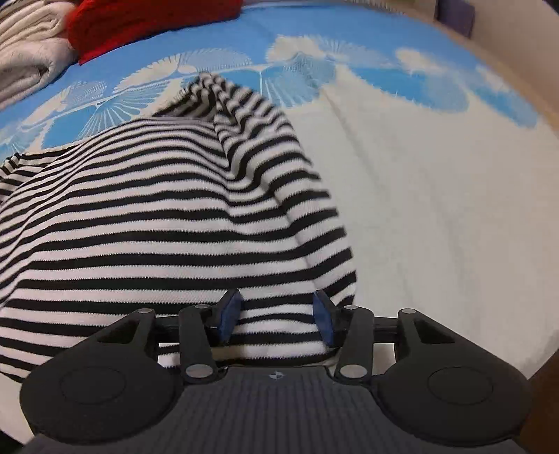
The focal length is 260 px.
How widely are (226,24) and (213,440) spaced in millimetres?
856

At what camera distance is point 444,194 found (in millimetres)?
231

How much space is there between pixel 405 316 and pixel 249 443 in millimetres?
70

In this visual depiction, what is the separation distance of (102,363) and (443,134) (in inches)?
15.79

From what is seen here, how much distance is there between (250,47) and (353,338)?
0.566m

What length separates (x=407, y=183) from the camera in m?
0.236

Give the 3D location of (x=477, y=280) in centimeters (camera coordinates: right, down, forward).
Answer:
(17.8, 4.1, 18.1)

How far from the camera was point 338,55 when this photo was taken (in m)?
0.417

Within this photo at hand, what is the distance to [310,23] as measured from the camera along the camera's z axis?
0.558 meters

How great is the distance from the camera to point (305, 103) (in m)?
0.311

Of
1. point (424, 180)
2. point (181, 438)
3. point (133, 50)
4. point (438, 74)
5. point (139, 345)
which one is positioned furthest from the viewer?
point (133, 50)

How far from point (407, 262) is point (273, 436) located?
187mm

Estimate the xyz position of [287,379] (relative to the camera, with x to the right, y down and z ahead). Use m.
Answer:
(0.002, 0.034, 0.055)

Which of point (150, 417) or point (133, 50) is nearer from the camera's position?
point (150, 417)

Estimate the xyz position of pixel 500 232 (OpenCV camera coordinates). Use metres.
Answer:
(0.243, -0.003, 0.208)

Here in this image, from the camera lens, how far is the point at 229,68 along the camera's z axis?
38.5 cm

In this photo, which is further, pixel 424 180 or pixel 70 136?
pixel 70 136

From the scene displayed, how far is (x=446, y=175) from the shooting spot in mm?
246

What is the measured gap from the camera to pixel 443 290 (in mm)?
178

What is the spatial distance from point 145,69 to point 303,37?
36.1cm

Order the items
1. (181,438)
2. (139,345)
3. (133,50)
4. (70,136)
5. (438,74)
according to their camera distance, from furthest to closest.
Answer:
(133,50) > (438,74) > (70,136) > (139,345) > (181,438)

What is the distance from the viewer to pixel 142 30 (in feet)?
1.807

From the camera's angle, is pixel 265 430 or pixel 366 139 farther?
pixel 366 139
